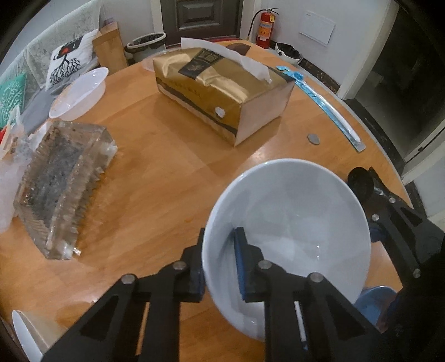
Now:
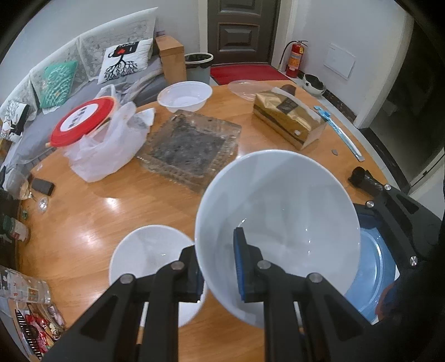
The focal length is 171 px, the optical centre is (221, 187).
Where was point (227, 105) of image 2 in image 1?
[130, 88]
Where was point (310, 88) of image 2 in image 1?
[284, 58]
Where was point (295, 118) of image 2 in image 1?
[212, 82]
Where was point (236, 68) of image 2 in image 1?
hidden
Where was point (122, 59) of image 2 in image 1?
[66, 58]
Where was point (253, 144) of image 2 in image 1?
[143, 150]
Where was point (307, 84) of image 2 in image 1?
[280, 53]
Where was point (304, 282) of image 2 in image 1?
on the gripper
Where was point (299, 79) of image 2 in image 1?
[271, 49]
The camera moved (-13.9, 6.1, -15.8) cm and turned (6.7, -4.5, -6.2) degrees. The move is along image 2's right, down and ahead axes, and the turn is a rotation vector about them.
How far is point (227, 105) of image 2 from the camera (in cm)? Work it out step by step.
In image 1: (130, 88)
Lens distortion: too large to triangulate
Estimated depth ≈ 41.9 cm
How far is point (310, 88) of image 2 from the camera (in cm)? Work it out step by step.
In image 1: (284, 58)
Lens distortion: too large to triangulate
Estimated depth ≈ 131.7 cm
